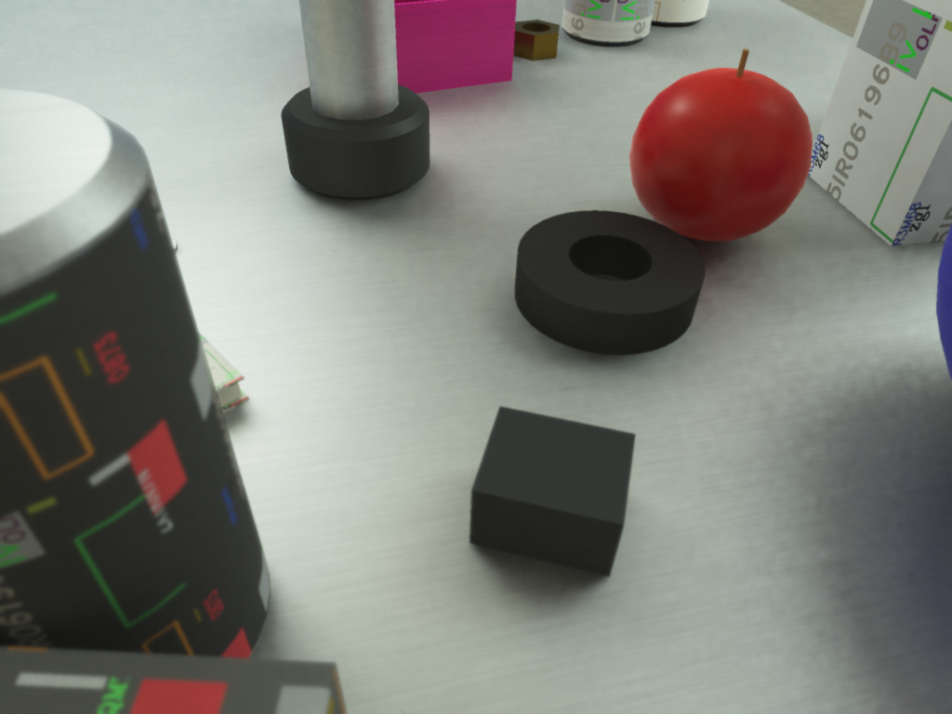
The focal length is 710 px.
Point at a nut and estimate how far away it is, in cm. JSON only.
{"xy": [535, 40], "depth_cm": 48.4}
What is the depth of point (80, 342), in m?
0.095
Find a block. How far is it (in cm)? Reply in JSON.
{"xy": [552, 490], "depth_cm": 18.2}
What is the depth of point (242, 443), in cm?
22.2
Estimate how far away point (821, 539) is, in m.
0.201
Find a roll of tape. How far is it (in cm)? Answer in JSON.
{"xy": [607, 304], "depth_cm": 25.0}
